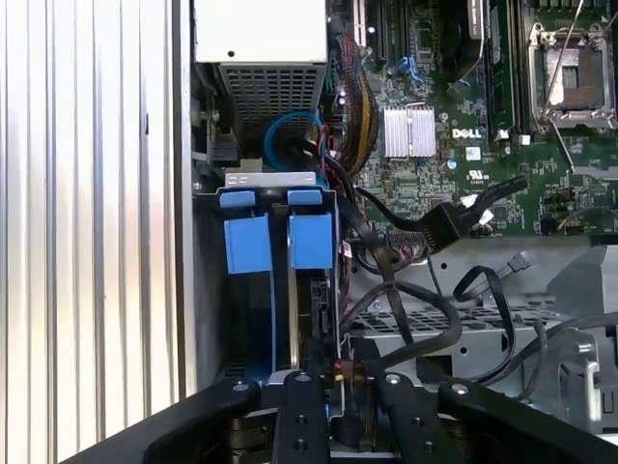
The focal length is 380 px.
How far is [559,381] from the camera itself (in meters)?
0.215

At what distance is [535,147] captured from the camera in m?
0.338

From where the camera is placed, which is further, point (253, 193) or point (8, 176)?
point (8, 176)

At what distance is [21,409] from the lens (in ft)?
1.057

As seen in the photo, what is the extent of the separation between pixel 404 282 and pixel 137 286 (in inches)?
9.21

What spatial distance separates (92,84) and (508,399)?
0.384 metres

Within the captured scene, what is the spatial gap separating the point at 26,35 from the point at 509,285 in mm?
482

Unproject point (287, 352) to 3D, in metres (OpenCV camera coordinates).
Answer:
(-0.012, 0.062, 0.204)

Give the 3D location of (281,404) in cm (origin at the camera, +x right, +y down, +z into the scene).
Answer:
(-0.7, 4.3, 9.8)

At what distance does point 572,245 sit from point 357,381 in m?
0.314

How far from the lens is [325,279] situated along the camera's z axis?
19.2 cm

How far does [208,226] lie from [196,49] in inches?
3.38

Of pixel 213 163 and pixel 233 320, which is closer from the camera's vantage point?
pixel 213 163

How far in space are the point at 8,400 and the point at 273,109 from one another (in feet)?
1.086

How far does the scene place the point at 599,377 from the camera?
193 millimetres

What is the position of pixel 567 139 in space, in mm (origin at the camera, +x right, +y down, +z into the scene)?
(232, -87, 340)

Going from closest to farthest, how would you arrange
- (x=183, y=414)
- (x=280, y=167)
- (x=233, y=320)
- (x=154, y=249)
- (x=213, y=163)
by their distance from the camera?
(x=183, y=414), (x=213, y=163), (x=280, y=167), (x=233, y=320), (x=154, y=249)

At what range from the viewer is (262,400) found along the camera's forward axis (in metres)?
0.108

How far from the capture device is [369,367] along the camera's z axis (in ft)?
0.411

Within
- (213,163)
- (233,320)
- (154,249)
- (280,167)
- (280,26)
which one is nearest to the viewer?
(280,26)

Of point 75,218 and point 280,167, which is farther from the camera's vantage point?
point 75,218

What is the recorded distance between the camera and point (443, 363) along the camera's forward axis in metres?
0.246

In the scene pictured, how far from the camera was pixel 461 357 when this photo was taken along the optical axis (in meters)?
0.247
